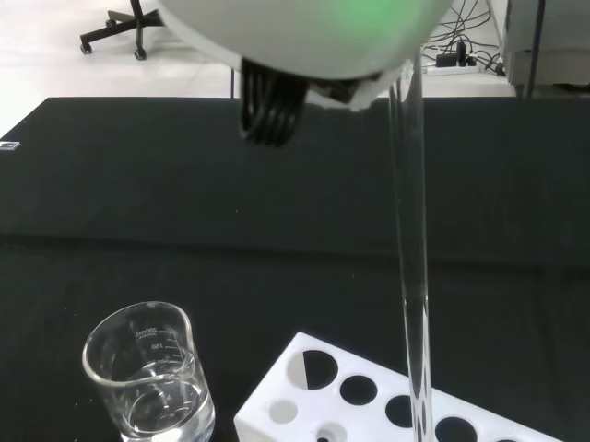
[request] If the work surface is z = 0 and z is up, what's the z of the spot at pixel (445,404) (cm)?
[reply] roughly 8.8 centimeters
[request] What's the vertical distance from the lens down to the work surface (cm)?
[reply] roughly 36.9 centimeters
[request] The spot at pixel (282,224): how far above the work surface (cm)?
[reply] roughly 0.0 centimeters
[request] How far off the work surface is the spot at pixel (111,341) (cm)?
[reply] roughly 8.2 centimeters
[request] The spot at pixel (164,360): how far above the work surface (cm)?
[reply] roughly 4.4 centimeters
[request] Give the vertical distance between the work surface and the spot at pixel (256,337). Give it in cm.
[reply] roughly 0.0 centimeters
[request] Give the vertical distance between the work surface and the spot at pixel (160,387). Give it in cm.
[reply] roughly 7.9 centimeters
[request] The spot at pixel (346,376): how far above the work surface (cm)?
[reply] roughly 8.9 centimeters
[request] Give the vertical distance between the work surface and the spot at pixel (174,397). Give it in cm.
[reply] roughly 6.3 centimeters
